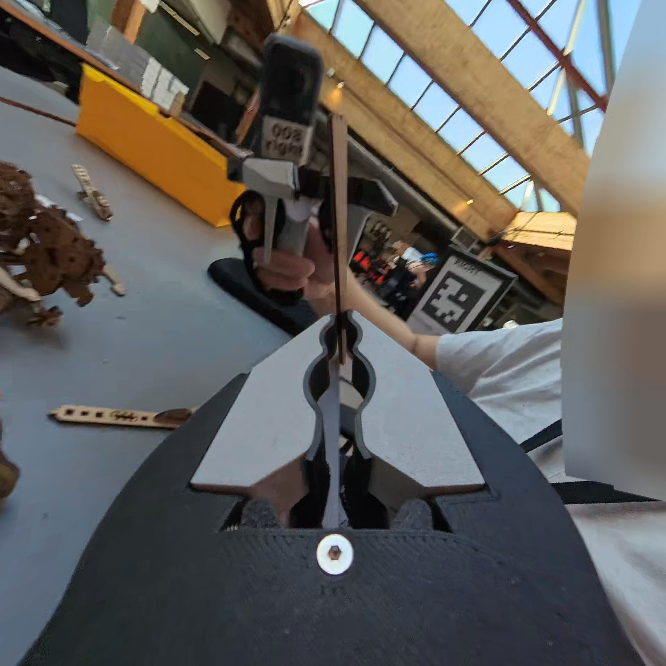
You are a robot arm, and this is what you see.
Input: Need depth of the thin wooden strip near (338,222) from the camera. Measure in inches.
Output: 4.8 in
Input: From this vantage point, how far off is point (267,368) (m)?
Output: 0.099 m
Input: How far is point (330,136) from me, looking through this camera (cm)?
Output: 11.2 cm
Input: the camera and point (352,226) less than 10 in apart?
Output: yep
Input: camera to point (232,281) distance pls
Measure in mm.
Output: 395 mm
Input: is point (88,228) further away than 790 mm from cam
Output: nope
